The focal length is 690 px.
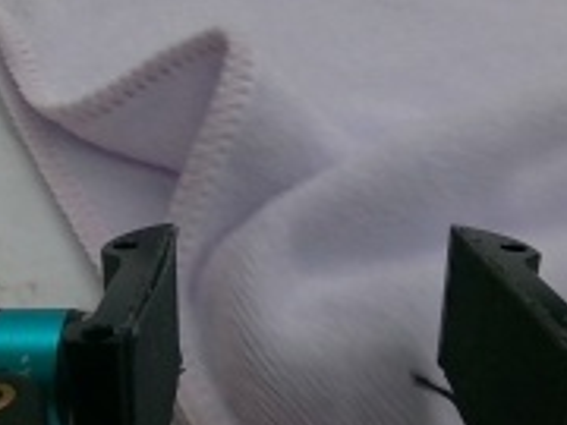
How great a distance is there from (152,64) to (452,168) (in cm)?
8.0

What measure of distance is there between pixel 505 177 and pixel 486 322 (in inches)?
3.88

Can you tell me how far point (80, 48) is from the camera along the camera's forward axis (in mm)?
172

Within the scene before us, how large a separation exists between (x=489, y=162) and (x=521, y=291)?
10.3 cm

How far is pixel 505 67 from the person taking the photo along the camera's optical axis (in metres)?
0.217

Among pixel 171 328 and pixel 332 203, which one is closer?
pixel 171 328

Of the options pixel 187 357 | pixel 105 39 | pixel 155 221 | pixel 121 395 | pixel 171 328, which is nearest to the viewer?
pixel 121 395

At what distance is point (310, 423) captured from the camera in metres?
0.108

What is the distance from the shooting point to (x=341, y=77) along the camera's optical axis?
19.3cm

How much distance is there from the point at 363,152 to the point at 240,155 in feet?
0.140

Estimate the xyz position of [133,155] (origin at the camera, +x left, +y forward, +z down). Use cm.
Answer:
(3.3, 14.9, -1.2)

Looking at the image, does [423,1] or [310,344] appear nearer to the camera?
[310,344]

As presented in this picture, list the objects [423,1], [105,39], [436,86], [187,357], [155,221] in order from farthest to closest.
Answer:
[423,1] → [436,86] → [105,39] → [155,221] → [187,357]

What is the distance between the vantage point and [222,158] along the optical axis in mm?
133

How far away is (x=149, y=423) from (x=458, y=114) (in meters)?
0.138

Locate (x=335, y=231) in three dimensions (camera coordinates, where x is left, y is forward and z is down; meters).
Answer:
(-0.011, 0.148, 0.004)

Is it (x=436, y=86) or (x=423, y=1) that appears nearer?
(x=436, y=86)

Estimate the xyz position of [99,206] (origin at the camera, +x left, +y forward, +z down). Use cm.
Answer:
(3.7, 13.5, -0.1)

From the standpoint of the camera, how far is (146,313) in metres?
0.077

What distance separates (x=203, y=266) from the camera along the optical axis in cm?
13.1

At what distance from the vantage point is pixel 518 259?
0.311ft

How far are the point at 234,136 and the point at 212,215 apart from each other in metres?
0.016

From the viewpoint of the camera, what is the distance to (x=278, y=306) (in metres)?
0.124
